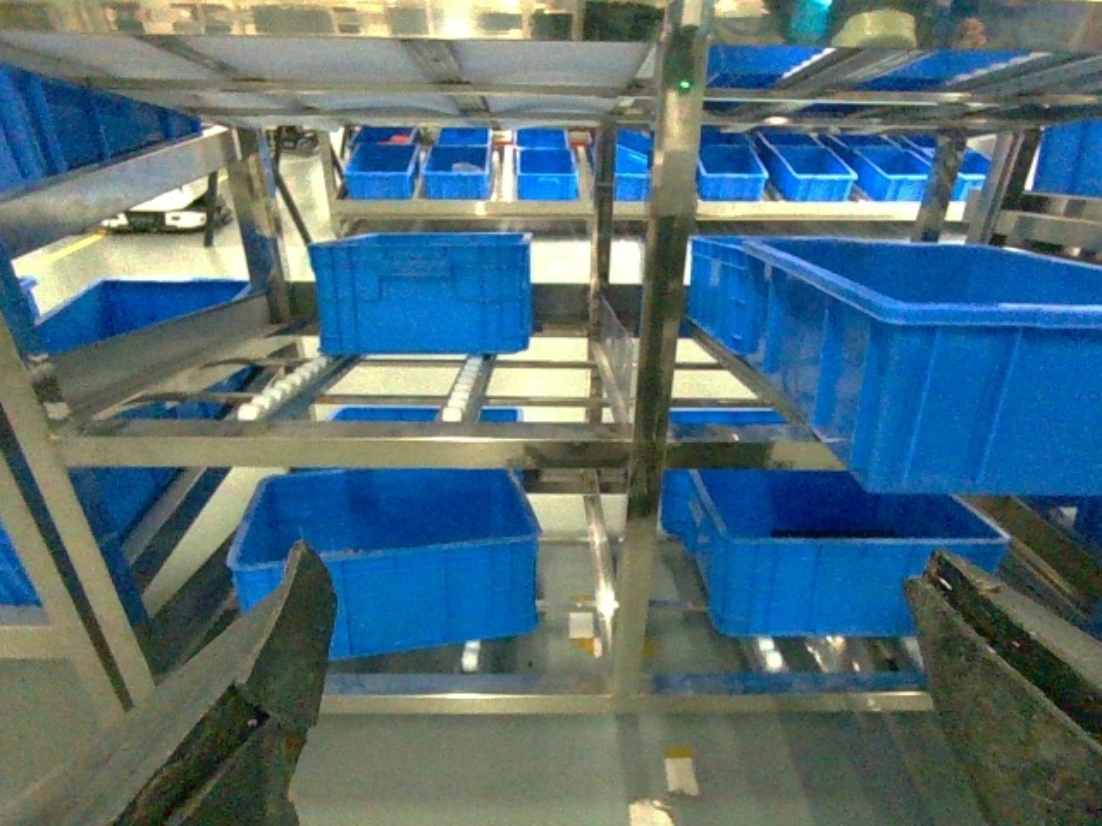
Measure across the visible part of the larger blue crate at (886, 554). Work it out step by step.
Actual size ≈ 45.6 cm
Edge pixels: (694, 554), (1004, 554)
Apparent size = 1004 - 694 = 310 px
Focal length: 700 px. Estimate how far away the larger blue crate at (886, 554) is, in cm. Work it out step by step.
Distance from the camera = focal length × actual size / apparent size = 700 × 45.6 / 310 = 103.0 cm
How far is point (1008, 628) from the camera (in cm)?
8.8
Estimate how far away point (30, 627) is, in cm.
91.7
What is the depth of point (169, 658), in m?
0.991
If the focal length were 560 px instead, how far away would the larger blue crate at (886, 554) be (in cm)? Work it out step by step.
Distance from the camera = focal length × actual size / apparent size = 560 × 45.6 / 310 = 82.4 cm
